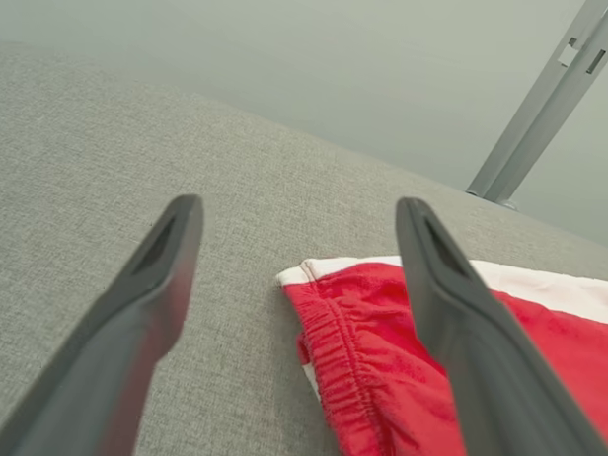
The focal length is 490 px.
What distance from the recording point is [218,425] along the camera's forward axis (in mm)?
202

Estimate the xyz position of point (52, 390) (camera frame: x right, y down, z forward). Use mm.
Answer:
(-32, 21, 62)

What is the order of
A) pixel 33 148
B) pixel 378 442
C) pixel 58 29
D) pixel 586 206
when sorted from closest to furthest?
pixel 378 442 → pixel 33 148 → pixel 58 29 → pixel 586 206

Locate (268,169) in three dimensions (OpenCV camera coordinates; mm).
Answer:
(-26, -45, 362)

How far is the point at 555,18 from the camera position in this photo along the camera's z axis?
626mm

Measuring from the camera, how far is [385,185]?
41.2 cm

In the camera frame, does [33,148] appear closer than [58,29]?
Yes

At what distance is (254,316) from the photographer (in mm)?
248

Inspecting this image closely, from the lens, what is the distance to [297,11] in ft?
2.15

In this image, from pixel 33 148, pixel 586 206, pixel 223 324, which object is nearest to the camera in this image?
pixel 223 324

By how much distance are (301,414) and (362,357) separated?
4.8 centimetres

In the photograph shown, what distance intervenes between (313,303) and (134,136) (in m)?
0.20

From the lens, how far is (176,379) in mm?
210

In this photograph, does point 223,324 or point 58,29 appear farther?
point 58,29

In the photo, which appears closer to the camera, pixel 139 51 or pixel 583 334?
pixel 583 334

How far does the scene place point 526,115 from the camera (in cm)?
71.0

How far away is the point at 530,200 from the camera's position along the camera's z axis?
2.593 feet

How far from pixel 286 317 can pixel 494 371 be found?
18.9 centimetres

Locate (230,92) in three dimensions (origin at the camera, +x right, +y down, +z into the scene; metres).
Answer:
(-0.114, -0.213, 0.732)

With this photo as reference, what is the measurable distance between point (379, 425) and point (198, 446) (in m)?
0.07

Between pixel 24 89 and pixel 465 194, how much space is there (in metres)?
0.39

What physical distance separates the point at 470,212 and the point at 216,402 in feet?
0.99

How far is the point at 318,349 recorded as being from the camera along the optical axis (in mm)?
200
